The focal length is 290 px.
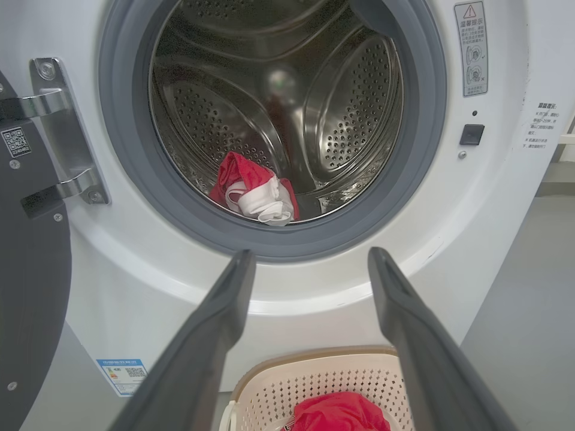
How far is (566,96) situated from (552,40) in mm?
62

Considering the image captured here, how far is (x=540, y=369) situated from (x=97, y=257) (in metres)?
0.842

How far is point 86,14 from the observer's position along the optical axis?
0.847ft

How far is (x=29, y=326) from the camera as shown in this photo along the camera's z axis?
271 mm

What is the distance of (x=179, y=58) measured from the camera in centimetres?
61.4

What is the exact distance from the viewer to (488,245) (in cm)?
35.9

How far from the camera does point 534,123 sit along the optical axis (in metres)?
0.281

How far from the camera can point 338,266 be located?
399mm

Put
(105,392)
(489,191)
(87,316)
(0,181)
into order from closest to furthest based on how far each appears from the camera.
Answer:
(0,181), (489,191), (87,316), (105,392)

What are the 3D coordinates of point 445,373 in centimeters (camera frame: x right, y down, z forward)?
(3.3, 3.3, 5.6)

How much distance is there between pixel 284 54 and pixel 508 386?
0.809 meters

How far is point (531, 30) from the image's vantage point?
0.242 m

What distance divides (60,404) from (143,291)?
1.255 ft

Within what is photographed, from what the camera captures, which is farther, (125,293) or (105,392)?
(105,392)

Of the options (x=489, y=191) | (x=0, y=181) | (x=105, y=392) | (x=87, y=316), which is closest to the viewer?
(x=0, y=181)

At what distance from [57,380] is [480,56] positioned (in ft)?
2.831

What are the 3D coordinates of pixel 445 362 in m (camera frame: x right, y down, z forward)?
(0.034, 0.032, 0.058)

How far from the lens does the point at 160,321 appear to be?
16.47 inches

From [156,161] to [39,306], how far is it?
0.591ft

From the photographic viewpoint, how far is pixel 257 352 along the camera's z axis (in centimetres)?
45.4

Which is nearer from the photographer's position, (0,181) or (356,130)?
(0,181)

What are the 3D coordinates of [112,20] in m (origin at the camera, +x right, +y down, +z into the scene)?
(-0.148, -0.166, 0.260)

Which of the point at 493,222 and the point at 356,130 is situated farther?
the point at 356,130
